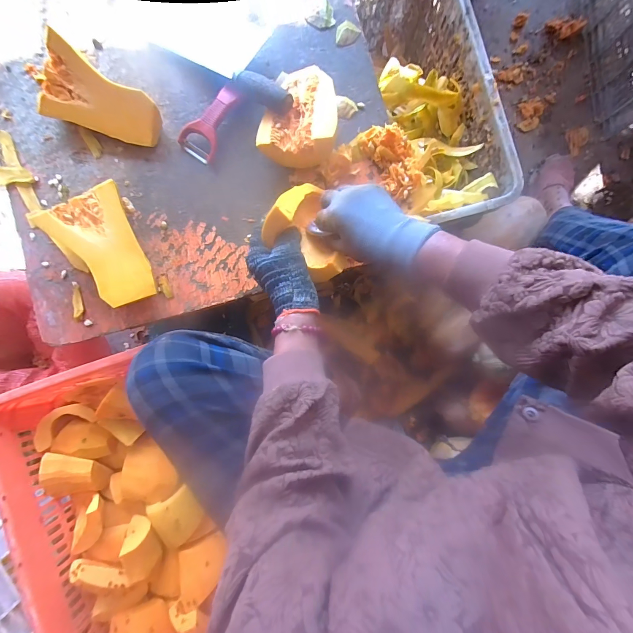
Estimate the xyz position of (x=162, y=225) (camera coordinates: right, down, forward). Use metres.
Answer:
(-0.230, -0.136, 0.471)

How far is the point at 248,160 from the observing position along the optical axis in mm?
477

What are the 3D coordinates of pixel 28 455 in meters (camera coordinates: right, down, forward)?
(-0.457, 0.220, 0.500)

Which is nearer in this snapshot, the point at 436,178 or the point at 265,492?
the point at 265,492

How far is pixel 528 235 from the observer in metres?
0.639

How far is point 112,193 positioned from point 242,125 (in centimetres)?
21.3

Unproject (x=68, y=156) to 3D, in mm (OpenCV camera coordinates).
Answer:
(-377, -243, 479)

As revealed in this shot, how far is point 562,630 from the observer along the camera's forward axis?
0.374 ft

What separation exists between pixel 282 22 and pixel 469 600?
0.705 metres

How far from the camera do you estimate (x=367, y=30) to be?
0.700 meters

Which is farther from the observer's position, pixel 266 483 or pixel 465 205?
pixel 465 205

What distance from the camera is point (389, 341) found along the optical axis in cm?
74.3

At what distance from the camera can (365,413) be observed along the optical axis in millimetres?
749

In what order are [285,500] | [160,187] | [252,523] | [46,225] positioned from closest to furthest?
[252,523]
[285,500]
[46,225]
[160,187]

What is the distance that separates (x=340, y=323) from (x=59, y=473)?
0.582m

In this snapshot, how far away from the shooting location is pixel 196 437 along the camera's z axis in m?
0.318

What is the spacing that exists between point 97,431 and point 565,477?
645mm

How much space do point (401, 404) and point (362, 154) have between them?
53.6 cm

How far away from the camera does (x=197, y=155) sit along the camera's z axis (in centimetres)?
47.9

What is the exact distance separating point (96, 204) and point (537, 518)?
555 mm

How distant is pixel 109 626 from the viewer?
1.685ft

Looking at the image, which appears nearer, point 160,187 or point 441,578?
point 441,578

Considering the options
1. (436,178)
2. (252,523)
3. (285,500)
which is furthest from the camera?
(436,178)
